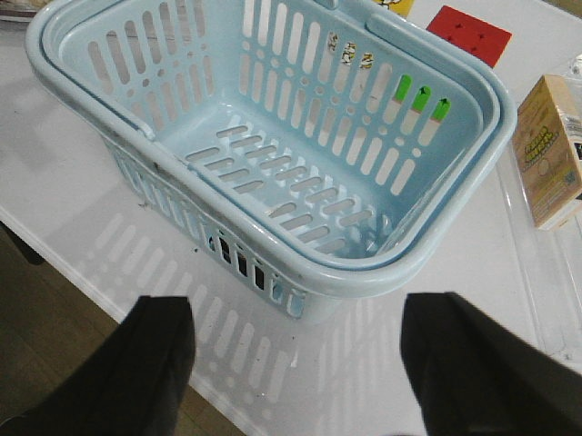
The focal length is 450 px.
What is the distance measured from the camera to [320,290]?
24.3 cm

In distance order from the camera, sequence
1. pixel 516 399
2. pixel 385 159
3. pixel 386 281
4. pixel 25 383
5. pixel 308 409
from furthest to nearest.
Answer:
pixel 25 383 → pixel 385 159 → pixel 308 409 → pixel 386 281 → pixel 516 399

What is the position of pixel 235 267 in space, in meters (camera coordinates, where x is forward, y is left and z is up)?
(0.398, 0.047, -0.053)

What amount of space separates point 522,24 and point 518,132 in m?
0.27

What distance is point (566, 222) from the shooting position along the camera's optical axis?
19.86 inches

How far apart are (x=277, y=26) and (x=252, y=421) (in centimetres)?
35.9

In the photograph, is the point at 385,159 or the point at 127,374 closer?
the point at 127,374

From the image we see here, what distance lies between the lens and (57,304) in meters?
1.17

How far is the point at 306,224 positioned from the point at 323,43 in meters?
0.17

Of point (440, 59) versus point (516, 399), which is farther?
point (440, 59)

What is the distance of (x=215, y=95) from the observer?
516 mm

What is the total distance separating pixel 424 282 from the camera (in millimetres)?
449

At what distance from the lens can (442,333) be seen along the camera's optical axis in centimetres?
9.6

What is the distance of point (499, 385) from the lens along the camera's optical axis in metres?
0.08

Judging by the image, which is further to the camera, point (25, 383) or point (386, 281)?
point (25, 383)

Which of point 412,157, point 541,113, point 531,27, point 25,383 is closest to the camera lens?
point 412,157

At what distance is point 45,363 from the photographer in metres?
1.09

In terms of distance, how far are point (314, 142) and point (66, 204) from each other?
0.26 m

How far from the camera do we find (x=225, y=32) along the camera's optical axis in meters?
0.46

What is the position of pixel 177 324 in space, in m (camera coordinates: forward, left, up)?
(0.098, 0.024, -0.026)

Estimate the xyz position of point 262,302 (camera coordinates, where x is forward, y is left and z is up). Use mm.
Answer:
(418, 24, -88)

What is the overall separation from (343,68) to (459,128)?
120mm

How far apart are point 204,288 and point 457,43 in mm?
390
